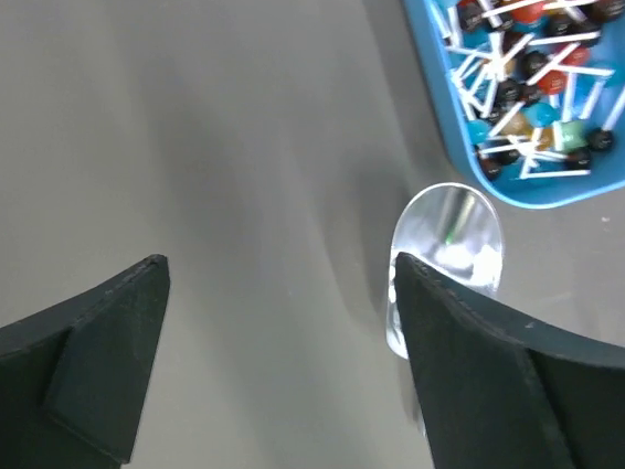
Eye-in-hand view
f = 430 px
Operator: Am I, at my fingertips, closer than 24cm to the blue tray @ 544,192?
Robot: yes
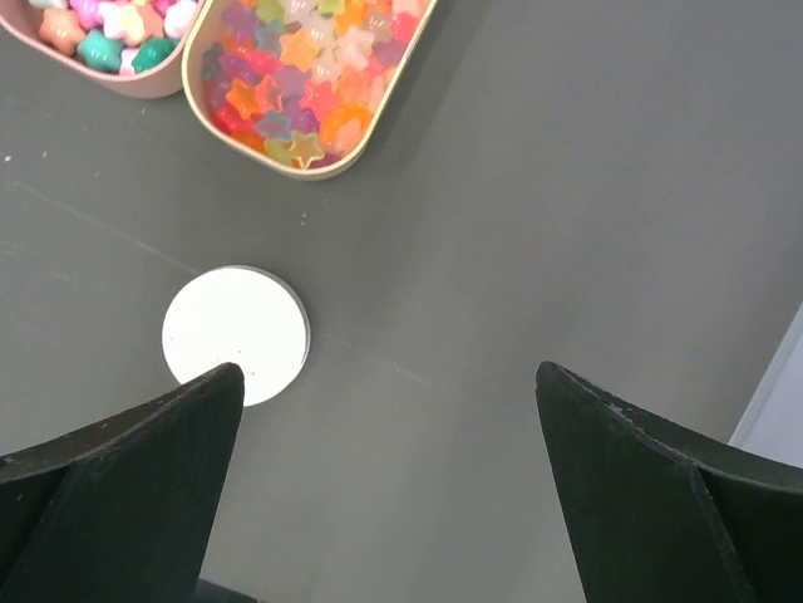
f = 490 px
Operator: Am I, at my fingertips, closer than 10cm to the beige tray @ 205,32?
Robot: no
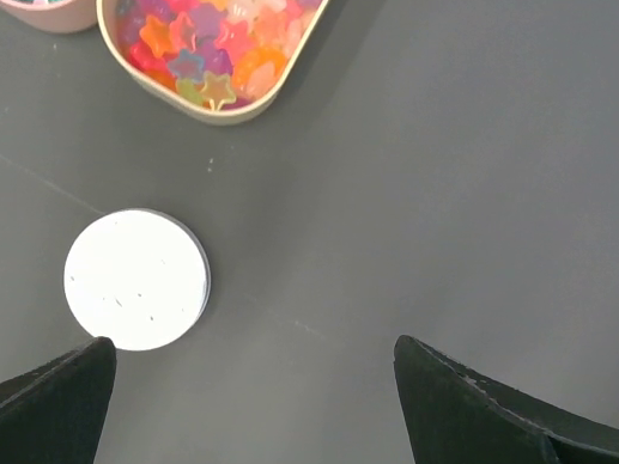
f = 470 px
Operator: Am I, at my fingertips, closer than 7cm to the beige tray @ 155,90?
Robot: no
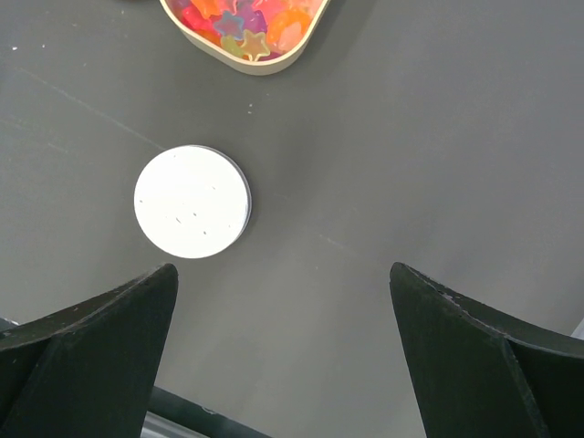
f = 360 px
Operator: Am I, at my fingertips, closer than 40cm to the beige tray @ 262,67?
Robot: yes
